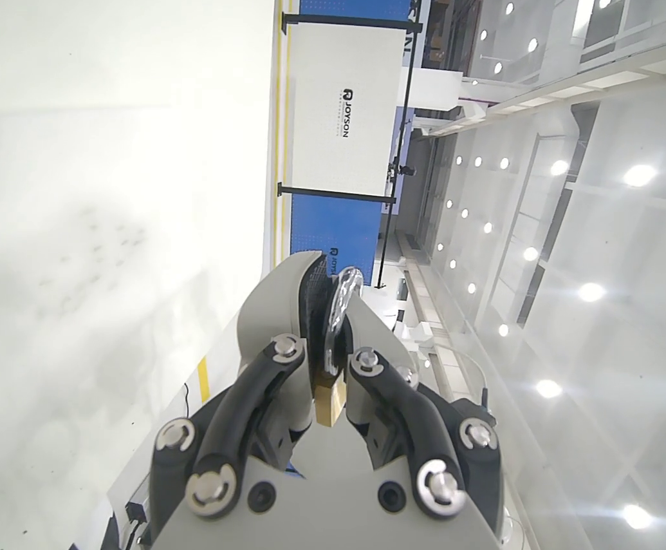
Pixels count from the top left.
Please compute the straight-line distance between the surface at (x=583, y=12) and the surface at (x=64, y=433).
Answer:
The surface at (x=583, y=12) and the surface at (x=64, y=433) sit about 11.65 metres from each other.
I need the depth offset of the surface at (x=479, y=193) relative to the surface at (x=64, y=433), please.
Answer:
The distance from the camera to the surface at (x=479, y=193) minus the distance to the surface at (x=64, y=433) comes out to 10.33 metres.
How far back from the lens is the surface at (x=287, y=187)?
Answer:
From the look of it, the surface at (x=287, y=187) is 3.22 metres from the camera.
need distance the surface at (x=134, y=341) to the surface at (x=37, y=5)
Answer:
The direct distance between the surface at (x=134, y=341) and the surface at (x=37, y=5) works out to 0.27 metres.
